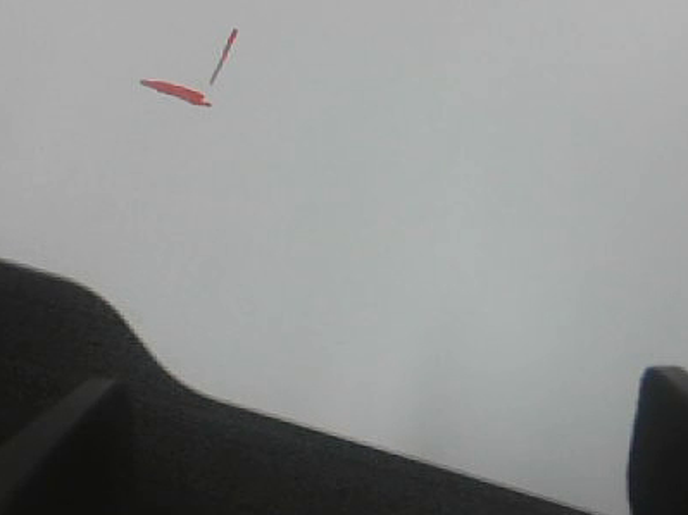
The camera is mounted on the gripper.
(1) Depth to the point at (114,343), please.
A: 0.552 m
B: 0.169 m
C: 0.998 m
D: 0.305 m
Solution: D
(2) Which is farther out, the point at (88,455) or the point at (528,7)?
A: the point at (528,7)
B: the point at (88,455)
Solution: A
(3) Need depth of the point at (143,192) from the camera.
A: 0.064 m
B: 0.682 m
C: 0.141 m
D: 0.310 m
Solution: D
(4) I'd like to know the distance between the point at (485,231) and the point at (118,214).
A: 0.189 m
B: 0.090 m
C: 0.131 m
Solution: C
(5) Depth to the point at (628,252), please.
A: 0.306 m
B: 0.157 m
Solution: A
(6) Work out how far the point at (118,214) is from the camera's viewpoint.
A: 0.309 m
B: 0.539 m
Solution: A
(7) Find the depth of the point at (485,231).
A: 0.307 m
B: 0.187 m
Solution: A
